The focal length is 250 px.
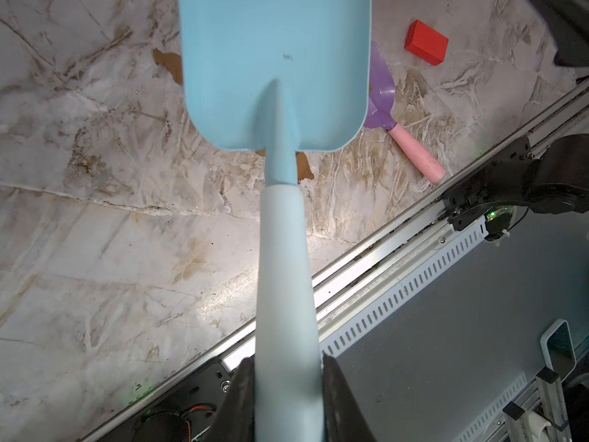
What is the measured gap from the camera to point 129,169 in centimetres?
26.8

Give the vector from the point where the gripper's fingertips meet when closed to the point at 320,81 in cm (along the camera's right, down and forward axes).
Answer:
(1.2, -10.7, 1.1)

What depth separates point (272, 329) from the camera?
0.08 meters

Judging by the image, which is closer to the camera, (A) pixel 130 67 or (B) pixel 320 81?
(B) pixel 320 81

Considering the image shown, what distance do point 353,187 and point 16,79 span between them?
376 mm

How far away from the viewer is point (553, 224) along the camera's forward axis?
1.703ft

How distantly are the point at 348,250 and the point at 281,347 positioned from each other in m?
0.30

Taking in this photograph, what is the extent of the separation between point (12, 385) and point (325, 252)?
380mm

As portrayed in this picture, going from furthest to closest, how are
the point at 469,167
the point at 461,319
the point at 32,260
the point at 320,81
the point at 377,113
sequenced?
the point at 461,319, the point at 469,167, the point at 377,113, the point at 32,260, the point at 320,81

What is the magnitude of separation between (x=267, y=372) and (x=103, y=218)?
278 mm

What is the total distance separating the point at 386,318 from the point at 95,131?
45.2 cm

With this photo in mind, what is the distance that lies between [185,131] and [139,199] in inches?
3.45

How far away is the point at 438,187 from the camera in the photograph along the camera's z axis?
1.345 ft

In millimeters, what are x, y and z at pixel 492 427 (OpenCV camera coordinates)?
(432, 421, 533)

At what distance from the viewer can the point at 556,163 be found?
330 millimetres

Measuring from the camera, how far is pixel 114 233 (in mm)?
269

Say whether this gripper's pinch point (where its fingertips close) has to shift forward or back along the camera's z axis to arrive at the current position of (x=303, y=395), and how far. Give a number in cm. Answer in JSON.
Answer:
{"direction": "back", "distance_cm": 2.3}

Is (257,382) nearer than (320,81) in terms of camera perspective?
Yes

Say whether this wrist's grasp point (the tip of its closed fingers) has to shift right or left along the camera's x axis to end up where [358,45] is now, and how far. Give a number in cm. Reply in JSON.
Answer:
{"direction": "right", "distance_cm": 2.8}

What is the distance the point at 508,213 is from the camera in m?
0.47

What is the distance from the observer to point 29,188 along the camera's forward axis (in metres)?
0.24

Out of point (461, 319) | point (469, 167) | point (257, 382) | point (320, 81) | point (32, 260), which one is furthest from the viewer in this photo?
point (461, 319)

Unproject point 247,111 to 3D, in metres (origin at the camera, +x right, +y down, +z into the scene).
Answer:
(-0.019, -0.042, 0.103)

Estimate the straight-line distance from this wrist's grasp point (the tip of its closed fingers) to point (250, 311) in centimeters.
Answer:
25.0

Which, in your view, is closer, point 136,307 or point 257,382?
point 257,382

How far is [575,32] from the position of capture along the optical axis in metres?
0.13

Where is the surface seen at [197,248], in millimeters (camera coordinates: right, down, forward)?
(-119, 32, 298)
